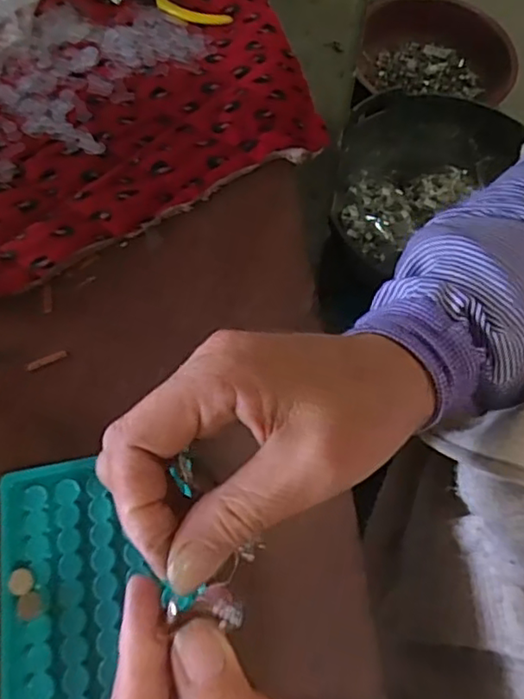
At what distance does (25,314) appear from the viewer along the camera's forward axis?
1.156ft

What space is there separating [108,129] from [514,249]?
0.271 m

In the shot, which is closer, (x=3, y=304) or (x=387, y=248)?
(x=3, y=304)

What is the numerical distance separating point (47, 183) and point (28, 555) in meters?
0.220

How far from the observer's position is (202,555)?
212mm

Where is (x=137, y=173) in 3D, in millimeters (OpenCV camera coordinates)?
(-81, -115, 380)

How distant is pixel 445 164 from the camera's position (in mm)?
1199

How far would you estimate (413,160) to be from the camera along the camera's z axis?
1.190 metres

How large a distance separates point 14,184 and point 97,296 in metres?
0.099

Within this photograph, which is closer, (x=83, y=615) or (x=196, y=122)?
(x=83, y=615)

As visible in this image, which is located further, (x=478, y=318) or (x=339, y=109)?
(x=339, y=109)

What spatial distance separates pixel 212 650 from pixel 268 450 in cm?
6.6

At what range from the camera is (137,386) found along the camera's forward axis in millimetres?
338

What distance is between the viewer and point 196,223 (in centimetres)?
37.2

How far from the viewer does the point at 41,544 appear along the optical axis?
309 mm

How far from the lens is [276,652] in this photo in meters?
0.295

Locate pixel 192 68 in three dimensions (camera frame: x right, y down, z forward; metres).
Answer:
(-0.051, -0.205, 0.417)

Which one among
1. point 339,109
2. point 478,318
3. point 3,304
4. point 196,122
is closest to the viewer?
point 478,318

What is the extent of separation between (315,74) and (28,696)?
0.562 m

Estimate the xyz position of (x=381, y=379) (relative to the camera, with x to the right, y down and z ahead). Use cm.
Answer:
(4.5, 1.0, 23.1)

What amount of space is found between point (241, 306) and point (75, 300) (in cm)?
9.8

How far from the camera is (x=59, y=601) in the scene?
11.79 inches

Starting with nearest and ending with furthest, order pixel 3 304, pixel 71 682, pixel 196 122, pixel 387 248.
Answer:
pixel 71 682
pixel 3 304
pixel 196 122
pixel 387 248
